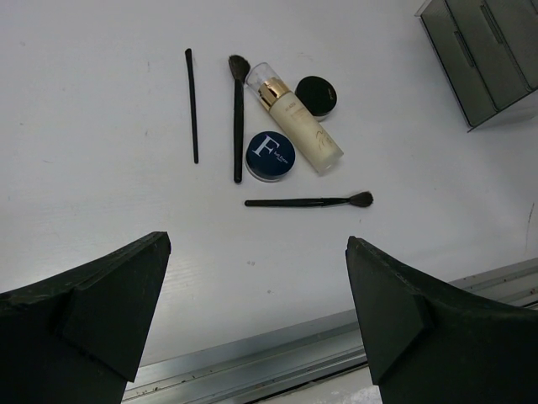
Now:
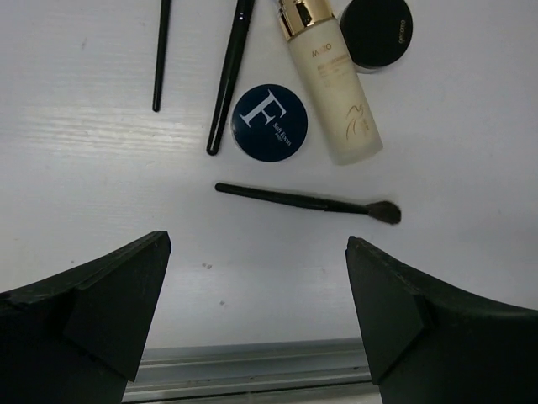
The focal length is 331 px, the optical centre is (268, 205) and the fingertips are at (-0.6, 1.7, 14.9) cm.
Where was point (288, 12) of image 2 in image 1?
[265, 94]
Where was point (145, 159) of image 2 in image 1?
[194, 194]
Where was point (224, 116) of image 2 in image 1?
[241, 157]
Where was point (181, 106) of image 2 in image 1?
[212, 157]
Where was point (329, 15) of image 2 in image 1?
[288, 90]
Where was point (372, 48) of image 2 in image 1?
[317, 104]
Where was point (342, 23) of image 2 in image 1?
[296, 94]
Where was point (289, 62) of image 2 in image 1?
[272, 121]
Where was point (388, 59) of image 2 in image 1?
[328, 108]
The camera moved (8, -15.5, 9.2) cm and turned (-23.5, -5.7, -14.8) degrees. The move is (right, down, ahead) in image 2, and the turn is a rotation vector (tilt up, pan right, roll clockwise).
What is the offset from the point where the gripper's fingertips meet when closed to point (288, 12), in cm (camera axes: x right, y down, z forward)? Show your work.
In image 1: (265, 94)
Lens distortion: small
Without the rotation = (265, 94) rotated by (23.5, 5.7, 14.8) degrees = (360, -85)
Disparity in y = -85 - 12 = -97 px
Pixels from centre = -85 - 205 = -290 px
Depth = (focal length * move down - pixels from centre * move ahead) / disparity = (331 * (-15.5) - (-290) * 9.2) / (-97) = (-5130.5 - (-2668)) / (-97) = -2462.5 / (-97) = 25.4 cm
Right of the camera = (x - centre x) * depth / focal length = (288 - 268) * 25.4 / 331 = 1.5 cm
Down from the camera = (y - centre y) * depth / focal length = (12 - 205) * 25.4 / 331 = -14.8 cm
Offset = (right, down, depth) - fingertips = (1.5, -14.8, 25.4) - (-0.6, 1.7, 14.9) = (2.1, -16.5, 10.5) cm
Between the fingers? no
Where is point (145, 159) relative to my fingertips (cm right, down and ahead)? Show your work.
In image 1: (194, 194)
Lens distortion: small
Without the rotation = (194, 194) rotated by (23.5, 5.7, 14.8) degrees = (246, 34)
Disparity in y = 34 - 159 = -125 px
Pixels from centre = 34 - 205 = -171 px
Depth = (focal length * move down - pixels from centre * move ahead) / disparity = (331 * (-15.5) - (-171) * 9.2) / (-125) = (-5130.5 - (-1573.2)) / (-125) = -3557.3 / (-125) = 28.5 cm
Right of the camera = (x - centre x) * depth / focal length = (145 - 268) * 28.5 / 331 = -10.6 cm
Down from the camera = (y - centre y) * depth / focal length = (159 - 205) * 28.5 / 331 = -4.0 cm
Offset = (right, down, depth) - fingertips = (-10.6, -4.0, 28.5) - (-0.6, 1.7, 14.9) = (-10.0, -5.7, 13.6) cm
Between the fingers? no
